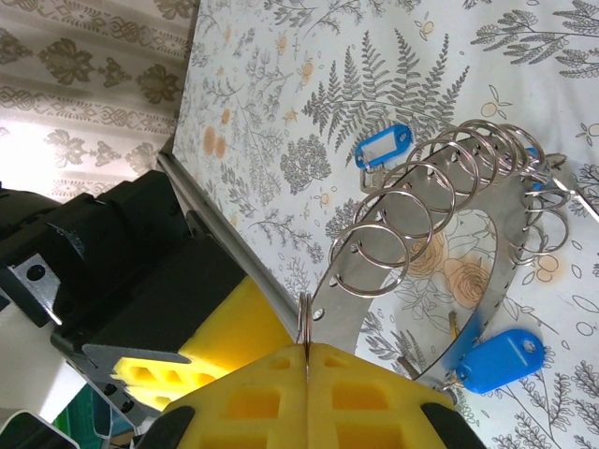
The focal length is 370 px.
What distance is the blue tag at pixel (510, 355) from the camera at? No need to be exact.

Roughly 18 centimeters from the viewpoint.

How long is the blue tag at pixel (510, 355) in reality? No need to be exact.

It comes to about 5 centimeters.

